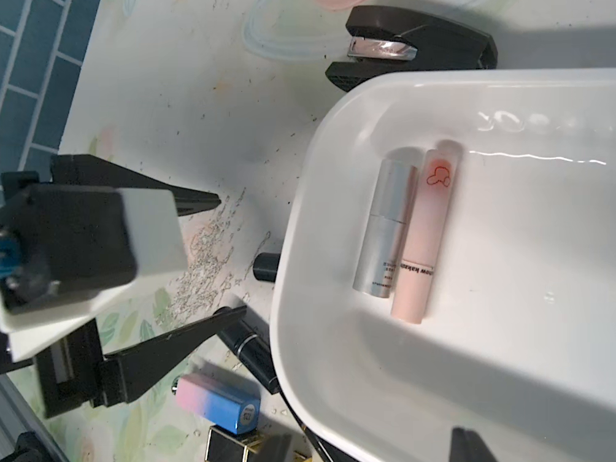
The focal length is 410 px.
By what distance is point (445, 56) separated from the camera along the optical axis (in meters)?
0.224

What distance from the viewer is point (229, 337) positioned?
313 mm

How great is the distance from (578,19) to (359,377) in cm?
22.9

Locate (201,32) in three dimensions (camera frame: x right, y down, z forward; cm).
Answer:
(-10.3, -18.4, 41.9)

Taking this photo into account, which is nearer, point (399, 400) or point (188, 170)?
point (399, 400)

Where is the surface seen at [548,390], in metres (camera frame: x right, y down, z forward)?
(0.119, 0.073, 0.194)

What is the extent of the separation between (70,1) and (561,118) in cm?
66.4

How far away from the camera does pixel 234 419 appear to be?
0.978 feet

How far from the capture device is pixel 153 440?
0.380m

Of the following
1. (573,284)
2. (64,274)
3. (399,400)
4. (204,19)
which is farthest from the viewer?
(204,19)

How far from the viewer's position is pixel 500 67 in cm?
22.8

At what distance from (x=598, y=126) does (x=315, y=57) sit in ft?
0.685

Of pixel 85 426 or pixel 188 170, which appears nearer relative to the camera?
pixel 188 170

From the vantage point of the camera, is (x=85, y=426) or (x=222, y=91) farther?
(x=85, y=426)

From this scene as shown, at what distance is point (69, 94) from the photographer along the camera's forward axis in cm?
64.2

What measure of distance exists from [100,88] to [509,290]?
516mm

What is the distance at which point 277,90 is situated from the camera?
1.126 ft

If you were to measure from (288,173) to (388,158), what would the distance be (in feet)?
0.335

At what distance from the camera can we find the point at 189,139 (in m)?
0.408

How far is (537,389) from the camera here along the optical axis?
0.646ft

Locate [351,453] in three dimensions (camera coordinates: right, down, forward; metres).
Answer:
(0.020, 0.091, 0.186)

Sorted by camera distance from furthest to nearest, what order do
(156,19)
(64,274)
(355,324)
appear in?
(156,19)
(355,324)
(64,274)

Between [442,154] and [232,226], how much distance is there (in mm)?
189
